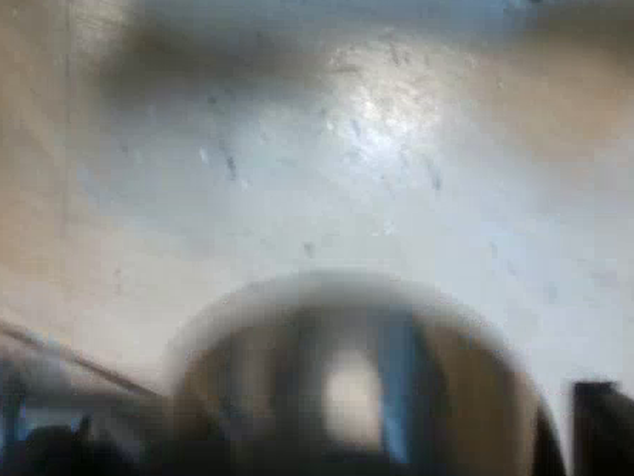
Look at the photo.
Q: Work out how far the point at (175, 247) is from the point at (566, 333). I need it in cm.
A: roughly 13.6 cm
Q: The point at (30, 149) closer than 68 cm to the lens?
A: yes
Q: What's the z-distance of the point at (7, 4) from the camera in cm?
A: roughly 29.9 cm
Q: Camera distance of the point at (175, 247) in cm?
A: roughly 30.9 cm
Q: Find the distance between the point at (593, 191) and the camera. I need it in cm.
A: roughly 25.0 cm
